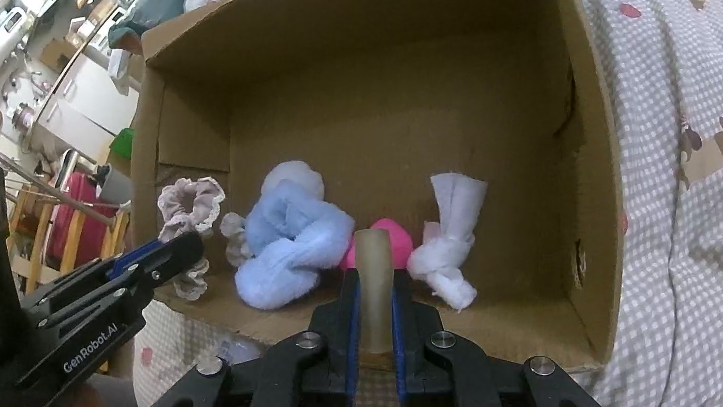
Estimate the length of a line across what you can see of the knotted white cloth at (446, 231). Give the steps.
True size ≈ 6.9 cm
Edge pixels: (440, 297), (452, 172)
Size in pixels = sqrt((452 - 440)^2 + (297 - 172)^2) = 126 px
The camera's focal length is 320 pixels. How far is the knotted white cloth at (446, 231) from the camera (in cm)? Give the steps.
Depth = focal length * true size / size in pixels = 320 * 6.9 / 126 = 17.5 cm
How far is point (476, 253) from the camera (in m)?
0.181
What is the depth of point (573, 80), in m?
0.109
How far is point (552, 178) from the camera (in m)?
0.168
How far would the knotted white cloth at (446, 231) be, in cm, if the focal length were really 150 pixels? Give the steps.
Depth = focal length * true size / size in pixels = 150 * 6.9 / 126 = 8.2 cm
